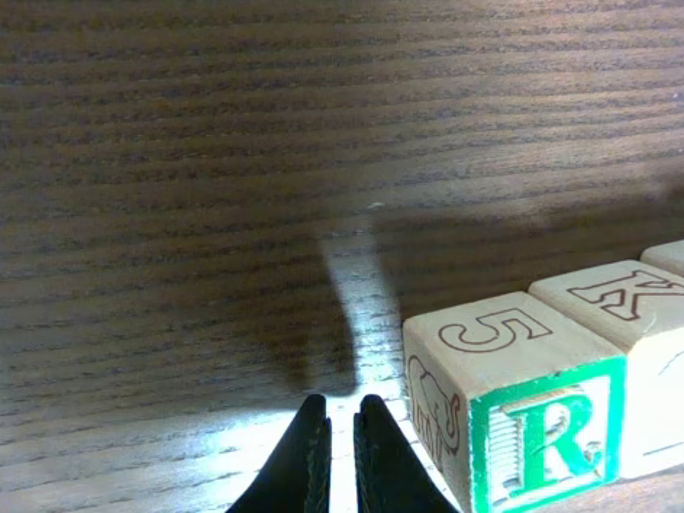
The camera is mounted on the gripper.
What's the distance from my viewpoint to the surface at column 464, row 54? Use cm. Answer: Somewhere near 8.9 centimeters.
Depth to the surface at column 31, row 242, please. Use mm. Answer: About 80 millimeters.
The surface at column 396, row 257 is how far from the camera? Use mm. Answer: I'd say 97 millimeters.
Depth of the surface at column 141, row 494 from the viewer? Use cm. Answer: It's 9.8 centimeters away.
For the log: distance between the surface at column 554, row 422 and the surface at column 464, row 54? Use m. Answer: roughly 0.067 meters
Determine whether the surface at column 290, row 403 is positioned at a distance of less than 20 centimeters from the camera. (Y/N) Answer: Y
